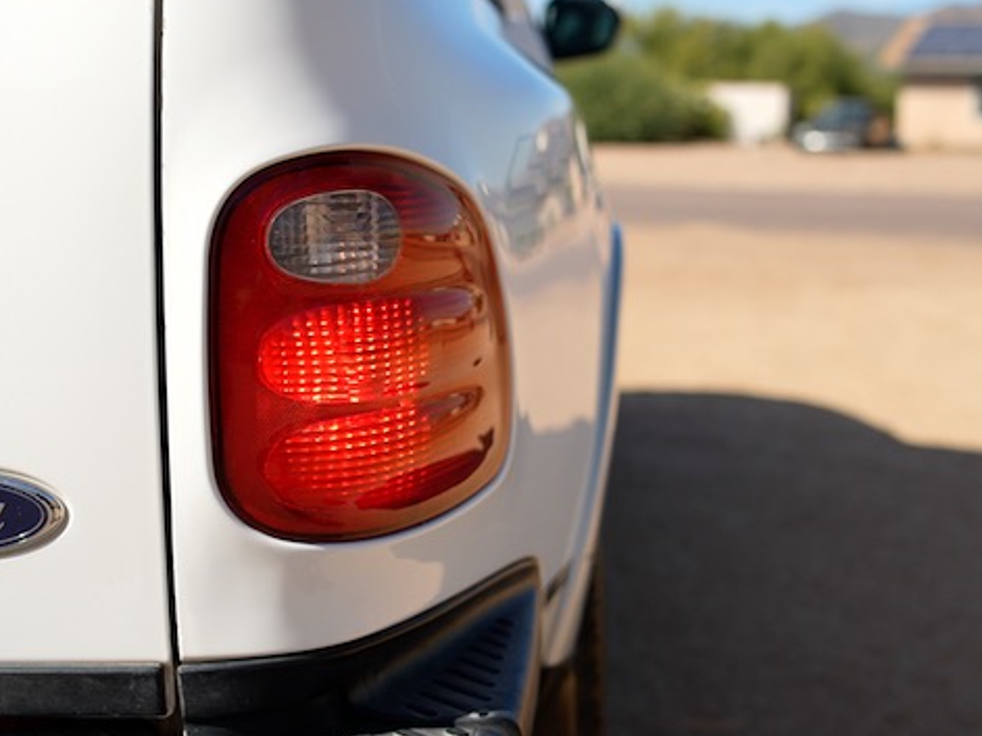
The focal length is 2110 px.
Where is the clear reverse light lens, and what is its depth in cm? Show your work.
Pixel: (336, 236)
Edge pixels: (267, 242), (401, 232)
Apparent size = sqrt((401 - 267)^2 + (242 - 232)^2) = 134 px
Real size ≈ 10.6 cm
Distance from the camera = focal length * real size / apparent size = 2110 * 10.6 / 134 = 166.9 cm
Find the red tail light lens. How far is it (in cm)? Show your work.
Pixel: (357, 347)
Edge pixels: (353, 155), (353, 538)
Apparent size = 538 - 155 = 383 px
Real size ≈ 30.8 cm
Distance from the camera = focal length * real size / apparent size = 2110 * 30.8 / 383 = 169.7 cm
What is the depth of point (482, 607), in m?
1.854
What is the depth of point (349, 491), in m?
1.714
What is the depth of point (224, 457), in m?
1.665
